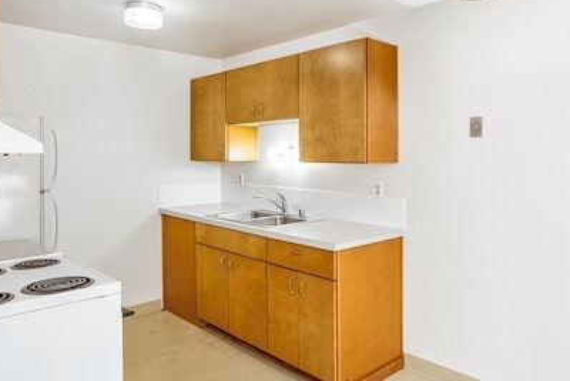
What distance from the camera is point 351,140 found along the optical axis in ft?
9.20

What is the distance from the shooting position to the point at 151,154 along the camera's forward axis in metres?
4.21

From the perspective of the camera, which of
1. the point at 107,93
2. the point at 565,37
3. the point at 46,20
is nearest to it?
the point at 565,37

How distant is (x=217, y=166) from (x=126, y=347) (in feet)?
6.00

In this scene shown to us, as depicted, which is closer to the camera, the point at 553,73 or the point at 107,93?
the point at 553,73

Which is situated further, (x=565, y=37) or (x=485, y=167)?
(x=485, y=167)

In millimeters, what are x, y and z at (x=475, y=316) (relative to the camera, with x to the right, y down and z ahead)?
(1118, 734, 2575)

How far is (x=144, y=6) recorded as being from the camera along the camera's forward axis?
9.28ft

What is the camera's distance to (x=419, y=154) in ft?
9.20

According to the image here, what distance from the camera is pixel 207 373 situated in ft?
10.0

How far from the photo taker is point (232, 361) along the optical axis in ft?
10.5

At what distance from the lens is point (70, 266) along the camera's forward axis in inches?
96.0

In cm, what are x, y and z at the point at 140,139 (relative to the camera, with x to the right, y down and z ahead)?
(-124, -46, 414)

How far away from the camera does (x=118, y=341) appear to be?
6.55 feet

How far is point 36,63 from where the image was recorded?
11.8 feet

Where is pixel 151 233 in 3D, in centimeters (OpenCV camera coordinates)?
(-116, 37, 426)

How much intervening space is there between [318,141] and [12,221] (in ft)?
7.60

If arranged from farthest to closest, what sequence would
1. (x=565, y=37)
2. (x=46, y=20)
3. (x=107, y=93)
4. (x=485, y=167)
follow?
(x=107, y=93), (x=46, y=20), (x=485, y=167), (x=565, y=37)

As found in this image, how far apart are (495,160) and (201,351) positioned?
2.39 meters

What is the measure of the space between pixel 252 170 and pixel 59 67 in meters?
1.72

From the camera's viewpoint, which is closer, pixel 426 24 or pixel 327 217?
pixel 426 24

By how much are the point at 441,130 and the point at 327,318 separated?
1.31m

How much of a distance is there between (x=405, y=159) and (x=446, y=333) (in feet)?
3.64
